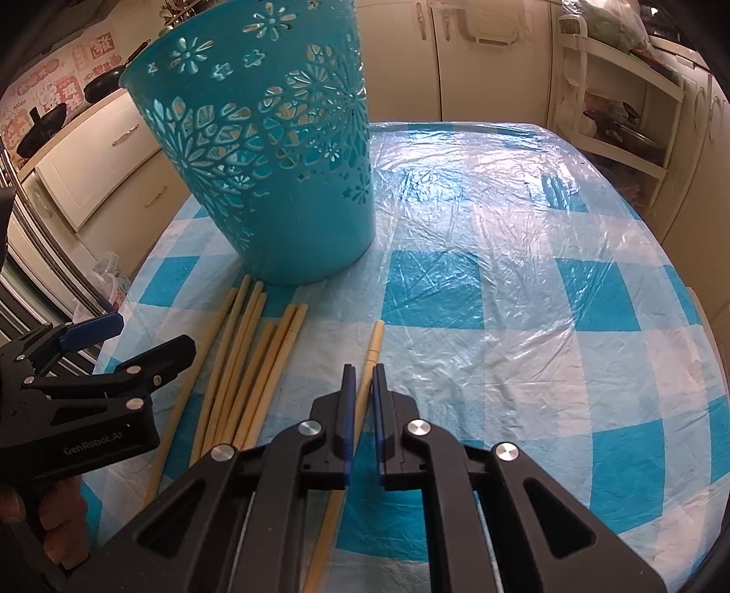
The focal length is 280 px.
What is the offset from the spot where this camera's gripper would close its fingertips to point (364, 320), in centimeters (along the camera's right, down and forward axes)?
(-0.1, -2.9, 2.2)

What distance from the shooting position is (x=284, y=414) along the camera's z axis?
4.97 inches

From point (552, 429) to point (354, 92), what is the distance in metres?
0.178

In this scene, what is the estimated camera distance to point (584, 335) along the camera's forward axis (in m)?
0.118

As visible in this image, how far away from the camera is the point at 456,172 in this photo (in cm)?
22.2

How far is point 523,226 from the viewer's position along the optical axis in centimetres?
17.3

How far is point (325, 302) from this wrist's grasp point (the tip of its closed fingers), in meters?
0.056

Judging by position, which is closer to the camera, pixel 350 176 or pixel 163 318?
pixel 350 176

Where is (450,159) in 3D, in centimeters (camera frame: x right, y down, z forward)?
(8.3, -14.1, 23.7)

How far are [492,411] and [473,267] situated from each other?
0.086 metres

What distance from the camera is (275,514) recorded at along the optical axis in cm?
4.6

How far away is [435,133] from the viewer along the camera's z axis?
0.900 ft

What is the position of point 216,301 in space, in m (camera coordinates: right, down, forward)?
(-0.105, -0.003, 0.180)

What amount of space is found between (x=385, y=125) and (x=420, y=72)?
641 mm

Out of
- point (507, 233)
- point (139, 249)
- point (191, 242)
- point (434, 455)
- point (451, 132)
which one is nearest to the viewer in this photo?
point (434, 455)

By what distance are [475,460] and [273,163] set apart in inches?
5.13

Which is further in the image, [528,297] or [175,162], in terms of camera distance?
[528,297]

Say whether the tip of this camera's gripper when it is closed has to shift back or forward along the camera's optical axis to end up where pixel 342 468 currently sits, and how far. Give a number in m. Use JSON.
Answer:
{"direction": "back", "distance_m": 0.062}

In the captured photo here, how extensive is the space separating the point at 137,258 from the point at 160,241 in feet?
3.258

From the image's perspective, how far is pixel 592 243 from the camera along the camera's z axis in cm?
15.2

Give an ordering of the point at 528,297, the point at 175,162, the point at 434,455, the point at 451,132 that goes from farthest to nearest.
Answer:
1. the point at 451,132
2. the point at 528,297
3. the point at 175,162
4. the point at 434,455

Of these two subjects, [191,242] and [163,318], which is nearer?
[163,318]

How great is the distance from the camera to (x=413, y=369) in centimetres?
13.0

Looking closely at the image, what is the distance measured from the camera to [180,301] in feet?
0.615

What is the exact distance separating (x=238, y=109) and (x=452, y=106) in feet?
3.060

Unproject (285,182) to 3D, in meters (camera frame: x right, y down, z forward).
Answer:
(-0.035, -0.054, 0.112)

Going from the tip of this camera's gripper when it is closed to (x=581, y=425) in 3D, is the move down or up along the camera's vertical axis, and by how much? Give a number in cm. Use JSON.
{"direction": "down", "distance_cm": 2.0}
